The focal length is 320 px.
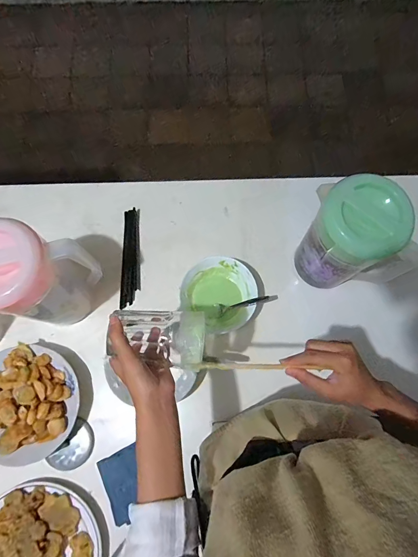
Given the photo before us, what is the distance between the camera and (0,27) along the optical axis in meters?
1.62

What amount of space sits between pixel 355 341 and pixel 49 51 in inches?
79.49

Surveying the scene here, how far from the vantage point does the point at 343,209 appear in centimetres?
44.1

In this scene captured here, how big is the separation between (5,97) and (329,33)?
168.3 cm

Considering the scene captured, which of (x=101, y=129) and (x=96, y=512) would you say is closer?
(x=96, y=512)

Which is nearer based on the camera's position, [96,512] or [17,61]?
[96,512]

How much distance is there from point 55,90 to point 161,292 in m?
1.69

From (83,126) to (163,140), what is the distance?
43.3 cm

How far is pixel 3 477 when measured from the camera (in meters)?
0.60

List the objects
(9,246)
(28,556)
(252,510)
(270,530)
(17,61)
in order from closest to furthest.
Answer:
(270,530)
(252,510)
(9,246)
(28,556)
(17,61)

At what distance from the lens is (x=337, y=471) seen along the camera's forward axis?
0.841 ft

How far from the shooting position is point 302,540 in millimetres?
198

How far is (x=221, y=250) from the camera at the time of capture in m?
0.69

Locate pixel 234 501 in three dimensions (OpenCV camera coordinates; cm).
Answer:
(2.3, 19.3, 26.3)

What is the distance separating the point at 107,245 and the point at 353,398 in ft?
1.76

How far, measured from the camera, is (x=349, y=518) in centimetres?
21.1

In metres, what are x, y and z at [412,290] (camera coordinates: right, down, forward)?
(0.457, 0.028, 0.690)

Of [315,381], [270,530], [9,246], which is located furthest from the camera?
[9,246]

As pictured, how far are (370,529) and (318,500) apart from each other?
4.7 centimetres

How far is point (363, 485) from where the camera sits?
23.3 cm

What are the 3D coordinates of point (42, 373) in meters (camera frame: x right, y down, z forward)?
(-0.294, 0.171, 0.569)

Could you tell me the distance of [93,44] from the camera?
1.73 m
